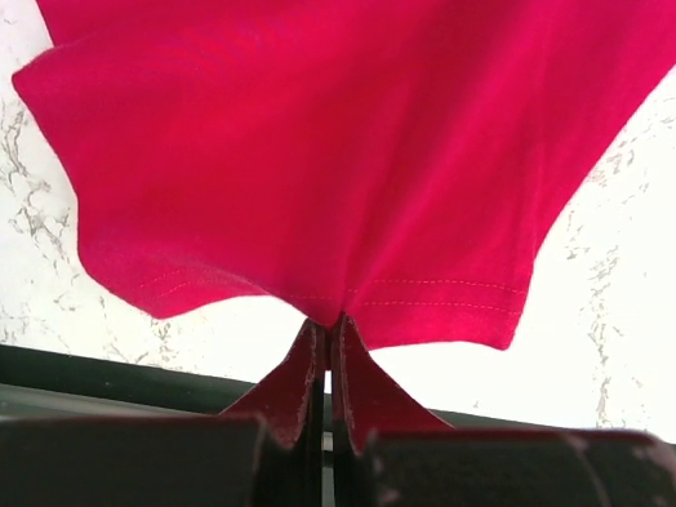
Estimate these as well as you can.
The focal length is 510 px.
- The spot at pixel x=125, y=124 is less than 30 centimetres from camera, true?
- Yes
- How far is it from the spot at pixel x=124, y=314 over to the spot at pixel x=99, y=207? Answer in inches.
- My estimate is 2.0 inches.
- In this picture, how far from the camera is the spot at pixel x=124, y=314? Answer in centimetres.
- It's roughly 19.3 centimetres from the lens.
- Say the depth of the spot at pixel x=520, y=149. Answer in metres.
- About 0.151 metres.
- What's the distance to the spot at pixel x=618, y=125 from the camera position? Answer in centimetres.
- Depth: 15.2 centimetres.
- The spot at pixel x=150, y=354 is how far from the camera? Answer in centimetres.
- The depth is 20.1 centimetres.
